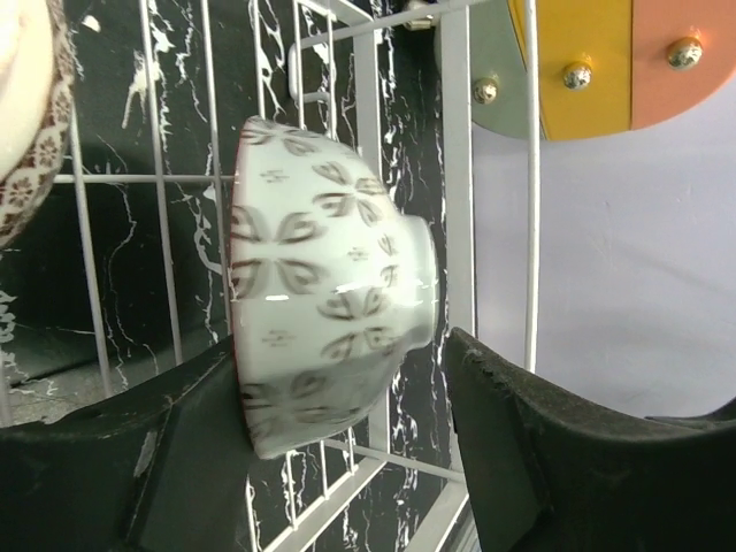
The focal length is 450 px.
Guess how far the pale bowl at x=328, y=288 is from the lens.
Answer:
roughly 11.0 cm
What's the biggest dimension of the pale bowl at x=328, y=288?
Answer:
roughly 8.7 cm
